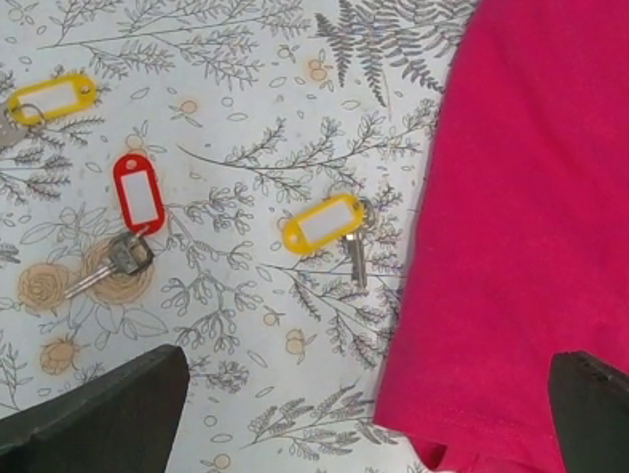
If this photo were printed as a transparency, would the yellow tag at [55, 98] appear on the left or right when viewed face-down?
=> right
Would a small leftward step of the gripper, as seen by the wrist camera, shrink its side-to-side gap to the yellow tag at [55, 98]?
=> yes
